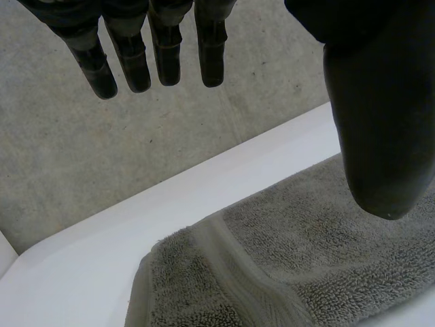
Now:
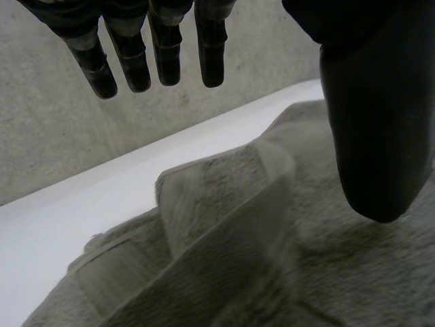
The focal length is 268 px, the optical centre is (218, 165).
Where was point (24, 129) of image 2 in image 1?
[175, 121]
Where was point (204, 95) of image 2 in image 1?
[315, 83]
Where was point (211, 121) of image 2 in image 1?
[323, 108]
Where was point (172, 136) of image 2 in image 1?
[287, 123]
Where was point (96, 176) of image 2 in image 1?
[233, 159]
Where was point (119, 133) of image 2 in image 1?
[243, 122]
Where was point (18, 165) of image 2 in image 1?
[171, 150]
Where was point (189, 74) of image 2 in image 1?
[302, 64]
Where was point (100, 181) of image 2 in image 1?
[241, 163]
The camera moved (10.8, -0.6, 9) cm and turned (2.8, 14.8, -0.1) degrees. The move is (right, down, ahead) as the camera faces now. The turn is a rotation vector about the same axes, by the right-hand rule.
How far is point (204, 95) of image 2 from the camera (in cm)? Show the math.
In image 1: (315, 83)
Lens distortion: small
With the camera's turn undone = (315, 83) rotated by (-2.8, -14.8, 0.1) degrees = (241, 101)
Parallax in x = 241 - 204 = 37 px
Pixels from centre = 241 - 218 = 23 px
Depth = (focal length * move right - pixels from centre * move ahead) / parallax = (268 * 10.8 - 23 * 9) / 37 = (2894.4 - 207) / 37 = 2687.4 / 37 = 72.6 cm
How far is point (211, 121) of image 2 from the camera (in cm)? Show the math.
In image 1: (323, 108)
Lens distortion: small
With the camera's turn undone = (323, 108) rotated by (-2.8, -14.8, 0.1) degrees = (248, 125)
Parallax in x = 248 - 211 = 37 px
Pixels from centre = 248 - 218 = 30 px
Depth = (focal length * move right - pixels from centre * move ahead) / parallax = (268 * 10.8 - 30 * 9) / 37 = (2894.4 - 270) / 37 = 2624.4 / 37 = 70.9 cm
